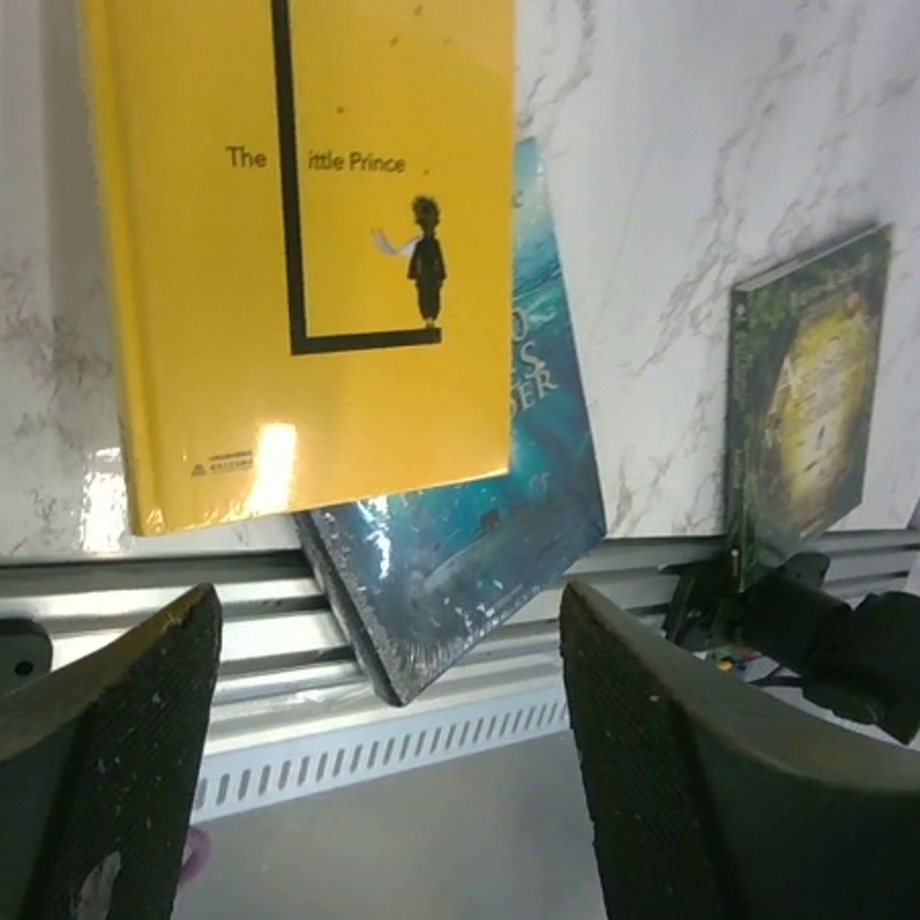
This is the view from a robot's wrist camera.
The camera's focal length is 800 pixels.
How far away is the cover at pixel (807, 320) from the hand's fingertips in millimeters?

443 mm.

Test item: indicate whether the yellow book at pixel (306, 153) is located left or right of the gripper.

Left.

How much more forward travel do the fingers need to be level with the yellow book at pixel (306, 153) in millimeters?

165 mm.

